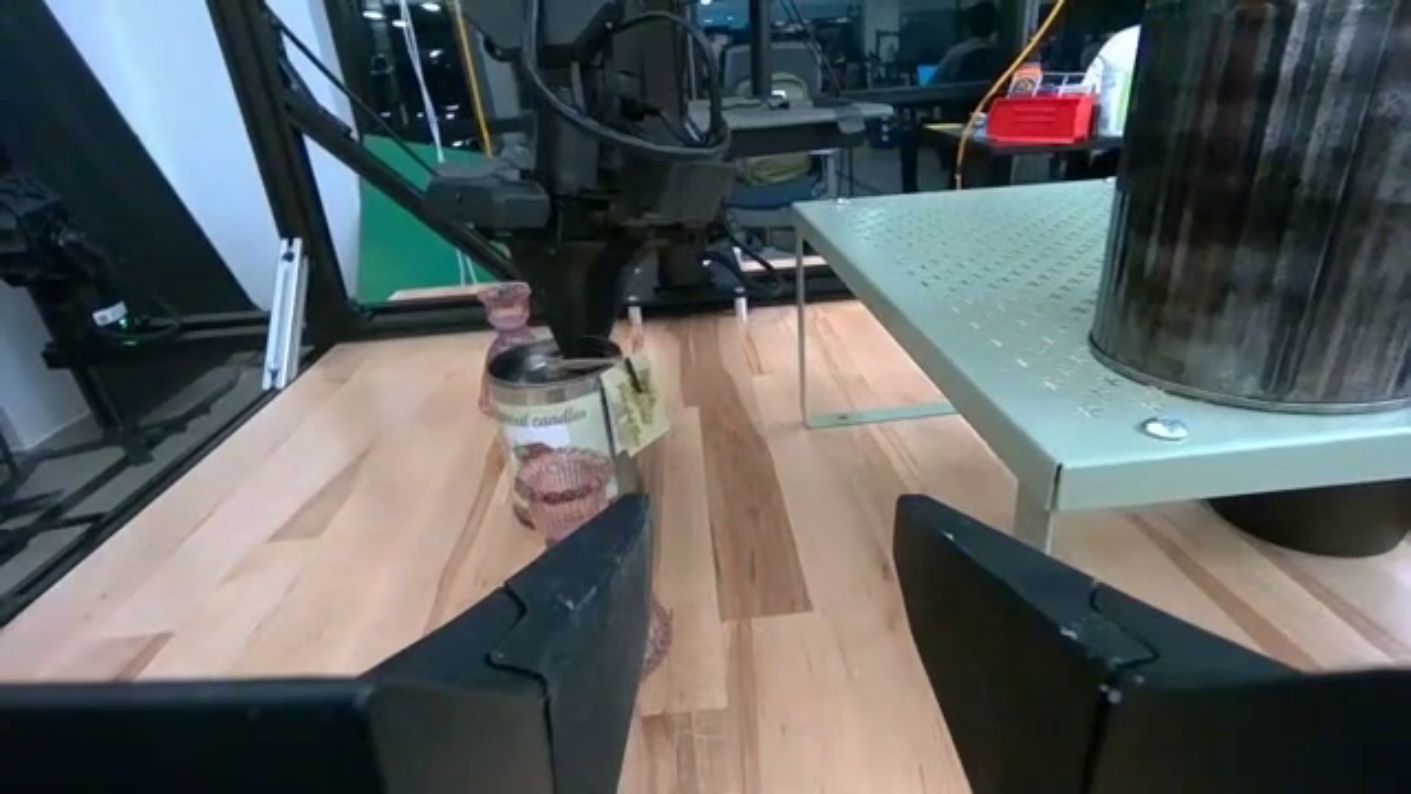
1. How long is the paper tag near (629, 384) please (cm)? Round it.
About 5 cm.
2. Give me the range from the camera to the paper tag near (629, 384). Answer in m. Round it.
It's 0.40 m away.
